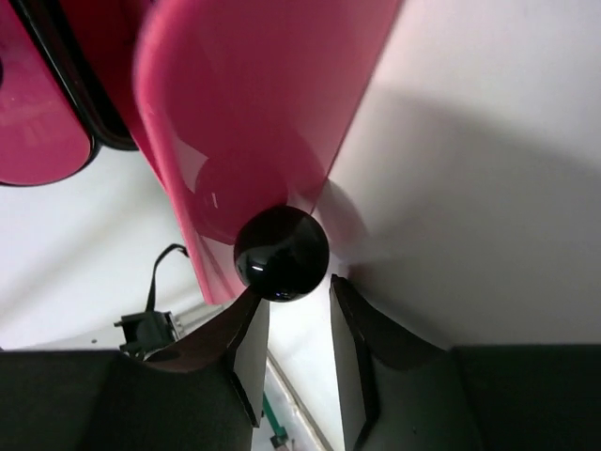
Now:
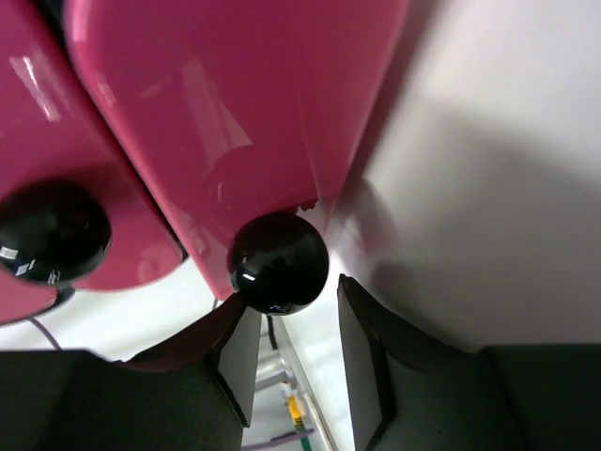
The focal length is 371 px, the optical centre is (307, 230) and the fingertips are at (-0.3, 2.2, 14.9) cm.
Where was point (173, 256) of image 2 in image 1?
[81, 146]
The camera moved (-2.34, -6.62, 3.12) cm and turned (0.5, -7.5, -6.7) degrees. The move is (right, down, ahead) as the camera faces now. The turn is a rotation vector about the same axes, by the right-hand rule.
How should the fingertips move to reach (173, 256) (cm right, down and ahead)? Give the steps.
Match in image 1: (81, 146)
Lens distortion: small
Corrected for the turn = (81, 146) rotated by (-0.5, 7.5, 6.7) degrees = (153, 133)
Parallax in y = 133 - 256 = -123 px
Pixels from centre = 133 - 230 = -97 px
Depth = (focal length * move down - pixels from centre * move ahead) / parallax = (371 * (-6.62) - (-97) * 3.12) / (-123) = (-2456.02 - (-302.64)) / (-123) = -2153.38 / (-123) = 17.5 cm
Right of the camera = (x - centre x) * depth / focal length = (173 - 307) * 17.5 / 371 = -6.3 cm
Down from the camera = (y - centre y) * depth / focal length = (256 - 230) * 17.5 / 371 = 1.2 cm
Offset = (right, down, depth) - fingertips = (-6.3, 1.2, 17.5) - (-0.3, 2.2, 14.9) = (-6.0, -1.0, 2.6) cm
Would the fingertips close on that exact spot? no
